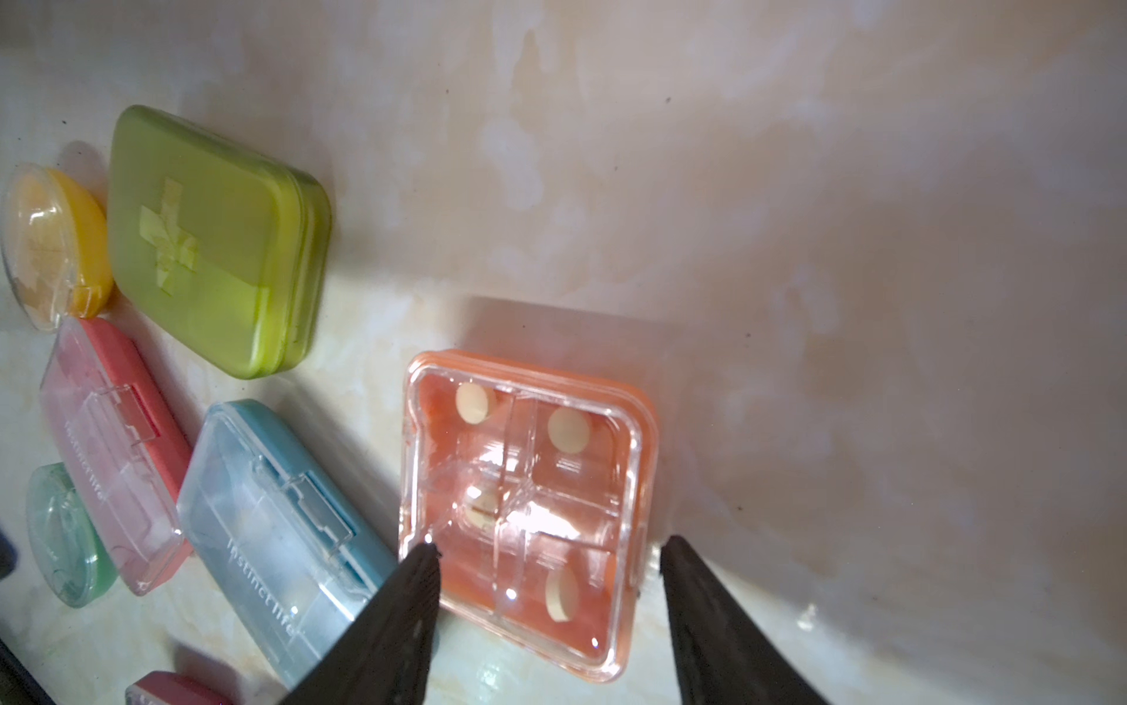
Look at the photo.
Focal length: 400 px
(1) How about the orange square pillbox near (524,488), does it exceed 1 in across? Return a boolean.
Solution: true
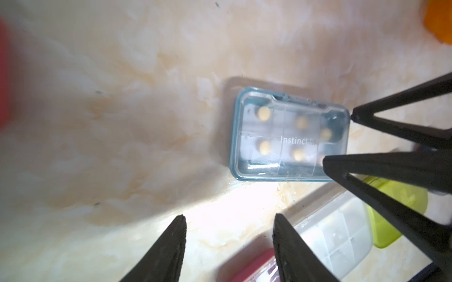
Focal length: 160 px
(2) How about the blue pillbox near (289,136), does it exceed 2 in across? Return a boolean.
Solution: true
